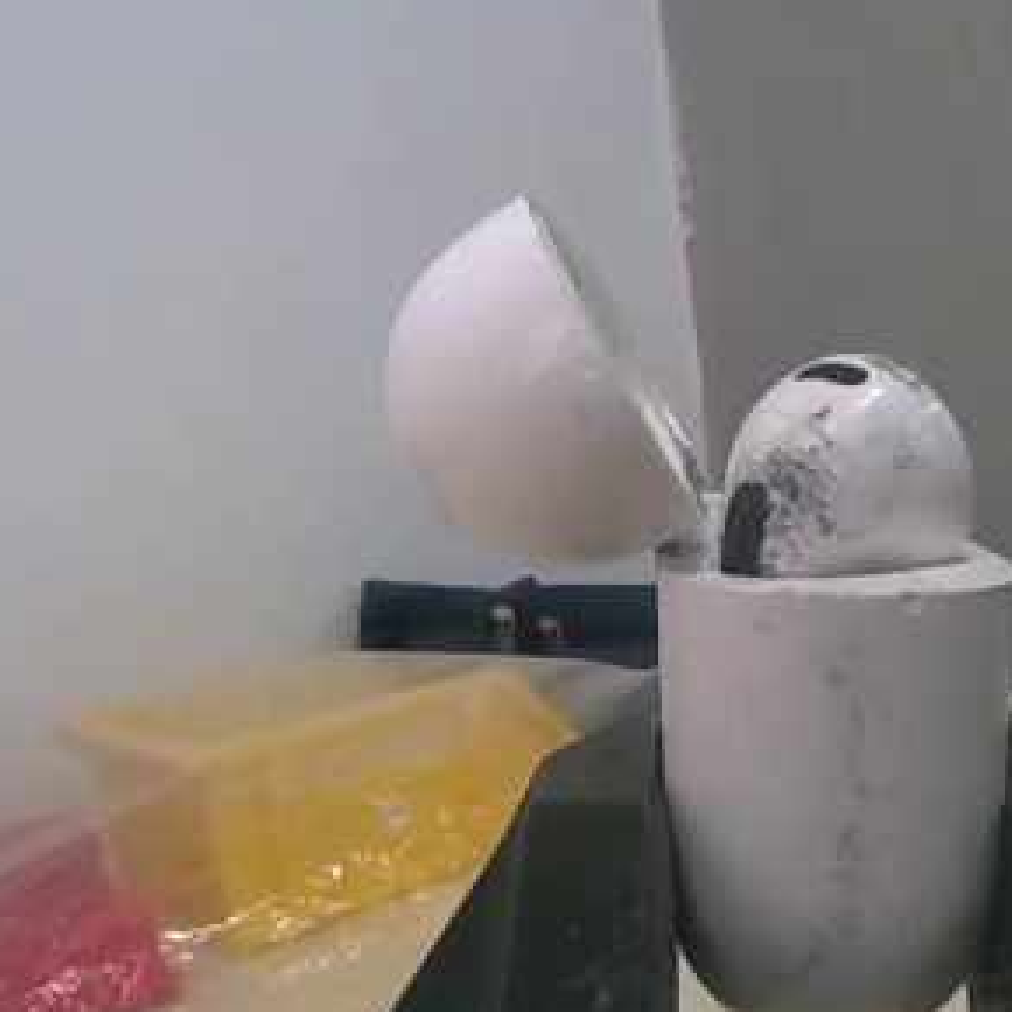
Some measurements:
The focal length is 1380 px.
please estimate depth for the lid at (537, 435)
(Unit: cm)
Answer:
It's 7.6 cm away.
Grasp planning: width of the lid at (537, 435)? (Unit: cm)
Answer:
Approximately 1.3 cm.
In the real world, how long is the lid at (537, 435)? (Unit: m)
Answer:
0.020 m end to end.
